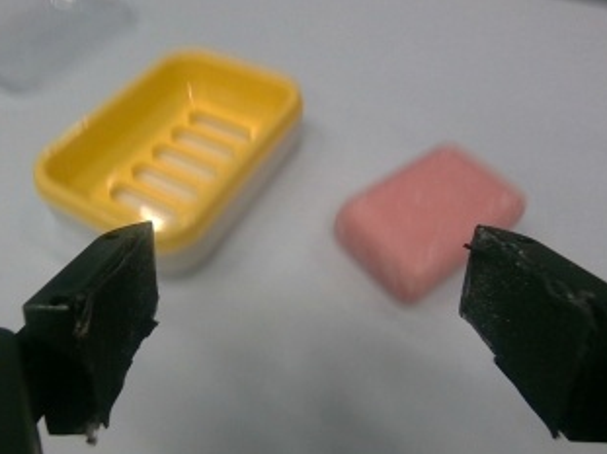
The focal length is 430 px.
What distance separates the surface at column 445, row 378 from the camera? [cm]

~18.0cm.

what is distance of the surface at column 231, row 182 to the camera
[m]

~0.192m.

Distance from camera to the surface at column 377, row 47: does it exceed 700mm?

No.

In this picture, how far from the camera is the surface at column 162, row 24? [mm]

~341mm.

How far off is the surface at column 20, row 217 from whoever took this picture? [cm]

~21.6cm.

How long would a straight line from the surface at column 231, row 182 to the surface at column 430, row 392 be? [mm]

~123mm.

